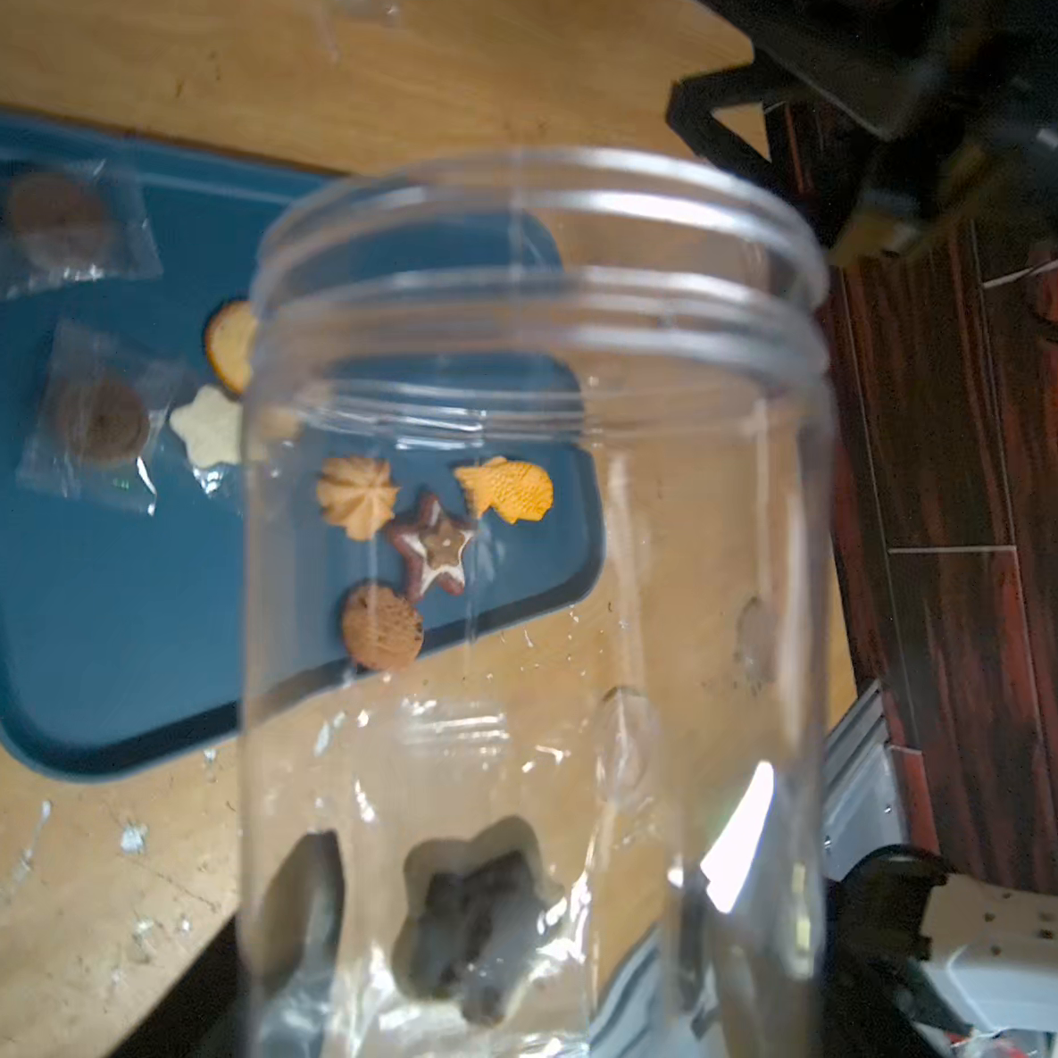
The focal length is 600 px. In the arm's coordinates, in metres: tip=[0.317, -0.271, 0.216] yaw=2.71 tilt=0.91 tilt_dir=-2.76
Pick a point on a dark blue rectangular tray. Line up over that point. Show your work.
Dark blue rectangular tray: pixel (103, 598)
Spot straight below the gripper: (186, 718)
Error right in the image: about -0.032 m
Error up in the image: about 0.045 m
Image right, in the arm's axes = (cos(yaw), sin(yaw)) = (cos(2.71), sin(2.71)) = (-0.908, 0.418)
Image up, in the arm's axes = (-sin(yaw), cos(yaw)) = (-0.418, -0.908)
Move = error right * image right + error up * image up = -0.032 * (-0.908, 0.418) + 0.045 * (-0.418, -0.908) = (0.010, -0.054) m
Target = tip + move = (0.317, -0.271) + (0.010, -0.054) = (0.327, -0.325) m
Length of the move = sqrt(0.010^2 + (-0.054)^2) = 0.055 m
Lined up before moving (within 0.02 m)? 0.055 >= 0.02, so no
